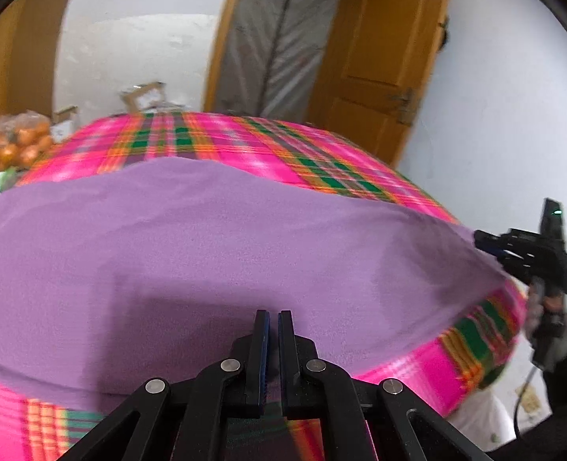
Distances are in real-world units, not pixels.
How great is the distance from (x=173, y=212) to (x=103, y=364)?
121 mm

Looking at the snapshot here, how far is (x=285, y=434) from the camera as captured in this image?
0.271ft

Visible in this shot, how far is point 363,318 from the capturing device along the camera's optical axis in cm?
14.7

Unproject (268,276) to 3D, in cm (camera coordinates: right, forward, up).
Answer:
(-1.0, 15.1, -2.9)

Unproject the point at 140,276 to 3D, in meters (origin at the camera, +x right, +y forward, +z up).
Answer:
(-0.081, 0.119, -0.025)

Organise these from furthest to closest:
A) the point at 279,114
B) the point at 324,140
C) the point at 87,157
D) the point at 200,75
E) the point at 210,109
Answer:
the point at 279,114
the point at 210,109
the point at 200,75
the point at 324,140
the point at 87,157

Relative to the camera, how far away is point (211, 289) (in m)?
0.129

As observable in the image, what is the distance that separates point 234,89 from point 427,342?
71.08 inches

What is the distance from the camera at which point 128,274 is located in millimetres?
117

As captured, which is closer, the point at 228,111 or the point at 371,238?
the point at 371,238

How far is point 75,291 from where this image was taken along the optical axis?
98mm

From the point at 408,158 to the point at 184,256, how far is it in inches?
51.10

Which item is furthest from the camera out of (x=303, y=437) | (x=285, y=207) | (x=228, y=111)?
(x=228, y=111)

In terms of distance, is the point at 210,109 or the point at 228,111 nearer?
the point at 210,109

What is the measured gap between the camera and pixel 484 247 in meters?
0.272

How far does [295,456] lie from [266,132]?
561 mm

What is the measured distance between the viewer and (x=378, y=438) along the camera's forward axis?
49 mm

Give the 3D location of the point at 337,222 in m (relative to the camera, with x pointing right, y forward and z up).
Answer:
(0.052, 0.230, 0.008)

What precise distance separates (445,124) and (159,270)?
49.67 inches

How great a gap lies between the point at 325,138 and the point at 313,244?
0.524 metres

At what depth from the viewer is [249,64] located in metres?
1.430

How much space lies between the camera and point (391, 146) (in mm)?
1030
